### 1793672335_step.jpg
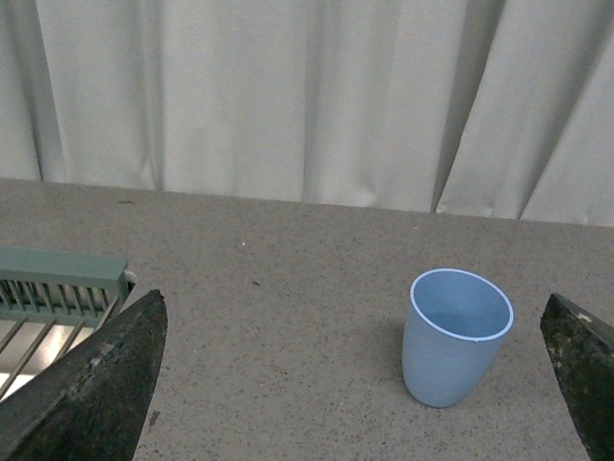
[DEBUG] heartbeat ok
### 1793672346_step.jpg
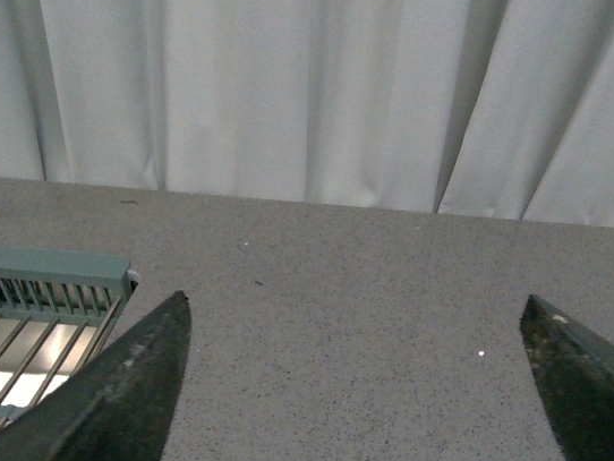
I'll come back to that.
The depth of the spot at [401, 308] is 49.2 centimetres.
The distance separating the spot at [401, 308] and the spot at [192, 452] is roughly 25.4 centimetres.
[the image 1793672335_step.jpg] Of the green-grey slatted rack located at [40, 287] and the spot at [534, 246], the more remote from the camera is the spot at [534, 246].
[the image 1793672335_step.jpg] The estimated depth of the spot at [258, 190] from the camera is 65.5 centimetres.
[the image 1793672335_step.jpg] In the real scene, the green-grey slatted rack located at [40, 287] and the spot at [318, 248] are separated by 32.3 centimetres, point to point.
